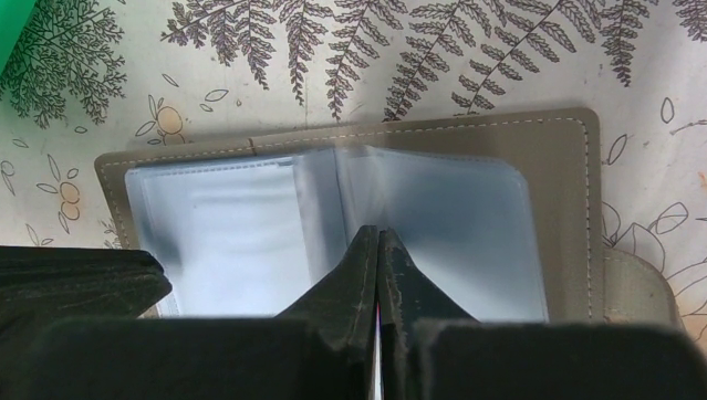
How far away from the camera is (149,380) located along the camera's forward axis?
0.106 ft

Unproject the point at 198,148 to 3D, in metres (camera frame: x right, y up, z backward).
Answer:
(-0.053, 0.018, -0.168)

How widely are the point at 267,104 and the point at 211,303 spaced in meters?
0.072

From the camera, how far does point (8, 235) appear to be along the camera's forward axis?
0.216m

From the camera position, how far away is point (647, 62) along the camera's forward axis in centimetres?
11.4

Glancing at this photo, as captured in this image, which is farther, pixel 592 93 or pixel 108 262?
pixel 108 262

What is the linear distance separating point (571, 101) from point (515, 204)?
32 millimetres

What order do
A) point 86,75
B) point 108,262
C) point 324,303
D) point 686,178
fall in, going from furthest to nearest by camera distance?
1. point 86,75
2. point 108,262
3. point 686,178
4. point 324,303

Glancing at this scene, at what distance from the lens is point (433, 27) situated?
5.08 inches

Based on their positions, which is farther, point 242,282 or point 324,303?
point 242,282

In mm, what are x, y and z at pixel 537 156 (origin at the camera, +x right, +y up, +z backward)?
(51, 12, -131)

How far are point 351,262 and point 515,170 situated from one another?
2.21 inches

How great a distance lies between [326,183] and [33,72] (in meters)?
0.123

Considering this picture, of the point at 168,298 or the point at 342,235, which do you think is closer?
the point at 342,235

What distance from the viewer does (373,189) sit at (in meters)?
0.148

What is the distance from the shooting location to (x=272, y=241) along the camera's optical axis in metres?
0.156

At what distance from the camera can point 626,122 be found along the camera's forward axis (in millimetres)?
120

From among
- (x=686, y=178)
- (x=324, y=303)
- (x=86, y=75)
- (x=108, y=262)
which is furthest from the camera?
(x=86, y=75)

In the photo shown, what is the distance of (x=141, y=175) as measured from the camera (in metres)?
0.162

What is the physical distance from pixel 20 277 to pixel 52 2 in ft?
0.325

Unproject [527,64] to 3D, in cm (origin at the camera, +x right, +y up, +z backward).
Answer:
(4.7, 3.6, -12.4)

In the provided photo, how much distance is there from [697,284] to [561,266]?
0.119 feet

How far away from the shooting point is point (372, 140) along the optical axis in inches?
5.73
